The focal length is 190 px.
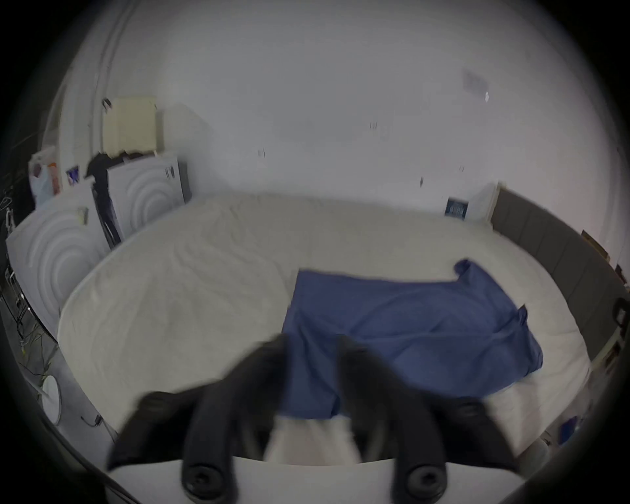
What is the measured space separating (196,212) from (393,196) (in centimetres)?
109.6

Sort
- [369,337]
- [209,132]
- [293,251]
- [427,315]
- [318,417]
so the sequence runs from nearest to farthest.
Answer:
[318,417] → [369,337] → [427,315] → [293,251] → [209,132]

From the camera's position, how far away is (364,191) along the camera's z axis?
3.464 ft

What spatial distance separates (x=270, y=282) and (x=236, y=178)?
988 millimetres

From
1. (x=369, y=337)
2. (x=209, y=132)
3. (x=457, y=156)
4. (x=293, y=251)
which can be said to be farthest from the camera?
(x=209, y=132)

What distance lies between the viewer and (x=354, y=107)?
0.807m

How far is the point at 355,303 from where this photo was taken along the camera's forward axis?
0.379 metres

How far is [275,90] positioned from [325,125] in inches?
14.90

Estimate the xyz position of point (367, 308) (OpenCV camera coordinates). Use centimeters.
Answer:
(10.7, 11.5, 36.6)

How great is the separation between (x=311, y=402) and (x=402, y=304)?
278 mm

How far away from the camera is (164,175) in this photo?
85.9 cm

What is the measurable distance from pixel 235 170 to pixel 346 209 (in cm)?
77.4

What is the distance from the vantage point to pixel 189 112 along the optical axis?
2.835ft

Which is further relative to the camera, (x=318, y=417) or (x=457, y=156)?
(x=457, y=156)

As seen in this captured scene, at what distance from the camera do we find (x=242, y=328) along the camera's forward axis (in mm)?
311

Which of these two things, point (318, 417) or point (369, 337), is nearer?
point (318, 417)

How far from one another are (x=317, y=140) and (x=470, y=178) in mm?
1018

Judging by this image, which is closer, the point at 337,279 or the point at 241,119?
the point at 337,279

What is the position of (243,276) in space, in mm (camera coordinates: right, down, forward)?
(-170, 57, 425)

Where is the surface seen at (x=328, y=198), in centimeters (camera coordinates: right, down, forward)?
(8.3, -33.7, 110.9)

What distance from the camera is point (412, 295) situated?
0.400 metres

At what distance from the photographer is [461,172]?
0.876 m

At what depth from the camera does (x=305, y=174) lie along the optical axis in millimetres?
1050
